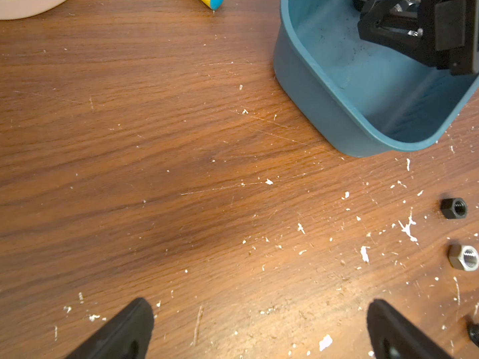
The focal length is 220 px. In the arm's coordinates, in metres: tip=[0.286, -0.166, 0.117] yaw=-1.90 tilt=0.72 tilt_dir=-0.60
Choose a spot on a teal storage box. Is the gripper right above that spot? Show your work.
Teal storage box: pixel (379, 103)
Where the gripper would land: (229, 266)
Offset right in the picture ≈ 0.162 m
Offset up in the picture ≈ 0.155 m
Picture right, in the arm's axes = (cos(yaw), sin(yaw)) = (cos(-1.90), sin(-1.90)) = (-0.323, -0.946)
Picture up, in the arm's axes = (-sin(yaw), cos(yaw)) = (0.946, -0.323)
Move = offset right * picture right + offset up * picture up = 0.162 * (-0.323, -0.946) + 0.155 * (0.946, -0.323) = (0.094, -0.203) m
New position = tip + move = (0.286, -0.166) + (0.094, -0.203) = (0.380, -0.369) m
Distance to move = sqrt(0.094^2 + (-0.203)^2) = 0.224 m
Lined up (within 0.02 m)? 0.224 >= 0.02, so no
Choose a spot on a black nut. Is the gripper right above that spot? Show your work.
Black nut: pixel (453, 206)
Where the gripper would land: (229, 266)
Offset right in the picture ≈ 0.231 m
Offset up in the picture ≈ 0.049 m
Picture right, in the arm's axes = (cos(yaw), sin(yaw)) = (cos(-1.90), sin(-1.90)) = (-0.323, -0.946)
Picture up, in the arm's axes = (-sin(yaw), cos(yaw)) = (0.946, -0.323)
Move = offset right * picture right + offset up * picture up = 0.231 * (-0.323, -0.946) + 0.049 * (0.946, -0.323) = (-0.028, -0.234) m
New position = tip + move = (0.286, -0.166) + (-0.028, -0.234) = (0.258, -0.400) m
Distance to move = sqrt((-0.028)^2 + (-0.234)^2) = 0.236 m
Lined up (within 0.02 m)? 0.236 >= 0.02, so no
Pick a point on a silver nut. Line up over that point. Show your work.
Silver nut: pixel (462, 253)
Where the gripper would land: (229, 266)
Offset right in the picture ≈ 0.234 m
Offset up in the picture ≈ 0.006 m
Picture right, in the arm's axes = (cos(yaw), sin(yaw)) = (cos(-1.90), sin(-1.90)) = (-0.323, -0.946)
Picture up, in the arm's axes = (-sin(yaw), cos(yaw)) = (0.946, -0.323)
Move = offset right * picture right + offset up * picture up = 0.234 * (-0.323, -0.946) + 0.006 * (0.946, -0.323) = (-0.070, -0.223) m
New position = tip + move = (0.286, -0.166) + (-0.070, -0.223) = (0.216, -0.389) m
Distance to move = sqrt((-0.070)^2 + (-0.223)^2) = 0.234 m
Lined up to begin with (within 0.02 m)? 0.234 >= 0.02, so no
